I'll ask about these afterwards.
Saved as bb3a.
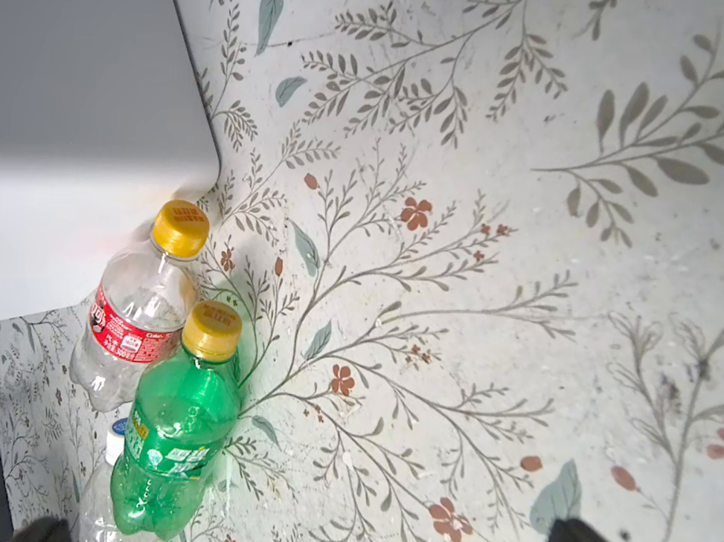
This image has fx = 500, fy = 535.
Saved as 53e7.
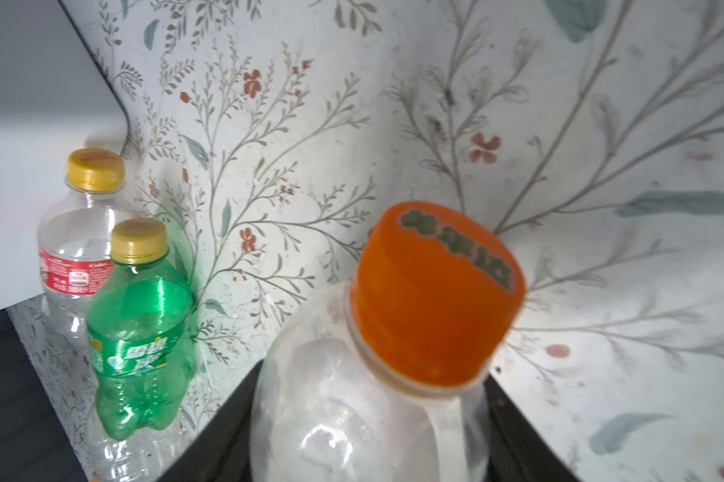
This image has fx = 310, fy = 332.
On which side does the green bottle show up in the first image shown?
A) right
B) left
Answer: B
